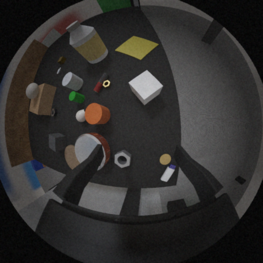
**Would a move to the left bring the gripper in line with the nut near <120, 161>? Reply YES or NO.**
YES

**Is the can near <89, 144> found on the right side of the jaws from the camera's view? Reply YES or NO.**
NO

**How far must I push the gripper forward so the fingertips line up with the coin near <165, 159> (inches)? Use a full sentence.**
Moving straight along its axis, the tool tip reaches the level of the coin near <165, 159> after 1.8 inches.

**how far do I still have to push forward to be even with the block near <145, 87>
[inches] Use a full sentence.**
In the pointing direction, the distance still to close between the jaws and the block near <145, 87> is 2.3 inches.

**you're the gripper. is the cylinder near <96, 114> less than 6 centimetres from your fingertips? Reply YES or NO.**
NO

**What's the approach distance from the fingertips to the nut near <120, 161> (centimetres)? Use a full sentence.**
The gripper's remaining advance to be level with the nut near <120, 161> is 4.9 centimetres.

